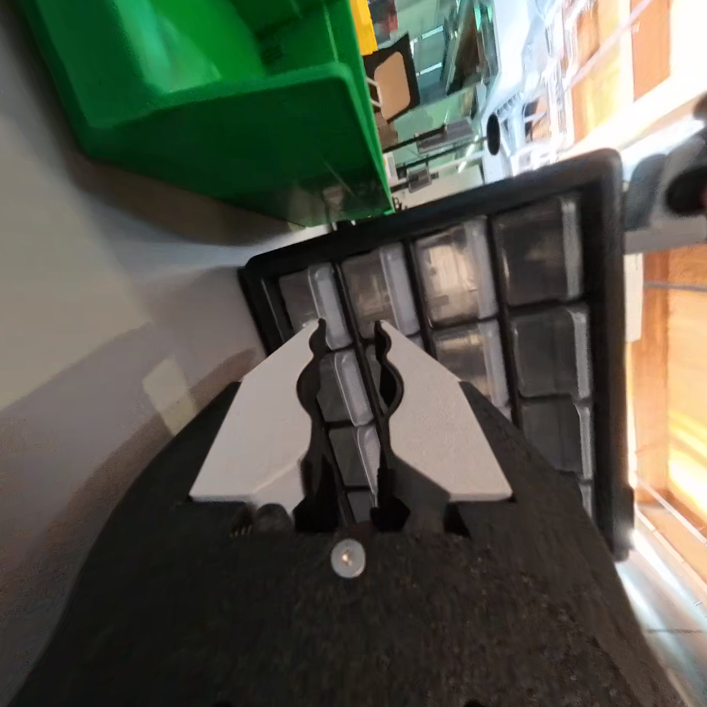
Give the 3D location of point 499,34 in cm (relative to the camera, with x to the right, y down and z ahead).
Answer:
(194.5, -425.5, 395.1)

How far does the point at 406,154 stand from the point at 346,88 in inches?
221.48

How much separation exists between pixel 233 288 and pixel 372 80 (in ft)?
9.254

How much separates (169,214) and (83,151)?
0.039m

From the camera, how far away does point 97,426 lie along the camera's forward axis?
0.098 meters

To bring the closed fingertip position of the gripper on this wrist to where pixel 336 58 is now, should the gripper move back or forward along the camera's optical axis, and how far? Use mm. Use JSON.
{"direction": "forward", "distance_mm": 152}

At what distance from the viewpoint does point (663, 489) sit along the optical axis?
3977 mm

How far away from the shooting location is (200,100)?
0.085 meters

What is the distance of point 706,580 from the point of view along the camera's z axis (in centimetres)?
304.7

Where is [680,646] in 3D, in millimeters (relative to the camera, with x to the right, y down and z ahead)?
(3119, 2796, 2827)

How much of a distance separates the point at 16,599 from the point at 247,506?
68mm

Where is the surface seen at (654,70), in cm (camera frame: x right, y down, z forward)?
(289.6, -272.3, 285.4)

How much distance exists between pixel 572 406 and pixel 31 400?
0.813ft

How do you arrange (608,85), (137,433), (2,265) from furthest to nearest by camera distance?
(608,85)
(137,433)
(2,265)

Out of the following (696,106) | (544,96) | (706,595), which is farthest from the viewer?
(544,96)

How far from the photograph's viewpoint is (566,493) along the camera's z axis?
0.207ft

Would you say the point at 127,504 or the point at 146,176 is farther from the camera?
the point at 146,176

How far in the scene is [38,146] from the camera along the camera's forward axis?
0.098 metres

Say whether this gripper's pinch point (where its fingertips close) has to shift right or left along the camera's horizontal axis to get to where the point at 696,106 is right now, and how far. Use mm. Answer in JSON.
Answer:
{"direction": "right", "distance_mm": 221}

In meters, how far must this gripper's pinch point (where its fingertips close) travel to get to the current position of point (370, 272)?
0.049

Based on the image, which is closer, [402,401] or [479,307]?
[402,401]

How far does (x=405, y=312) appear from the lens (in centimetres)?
18.4

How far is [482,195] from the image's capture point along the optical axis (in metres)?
0.154

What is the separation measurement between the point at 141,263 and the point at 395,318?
13.0cm

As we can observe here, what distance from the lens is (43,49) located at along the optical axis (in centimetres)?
9.8

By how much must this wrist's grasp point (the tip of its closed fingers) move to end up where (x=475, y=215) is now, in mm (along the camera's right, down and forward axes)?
(66, -59, 7)

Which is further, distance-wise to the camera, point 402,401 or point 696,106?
point 696,106
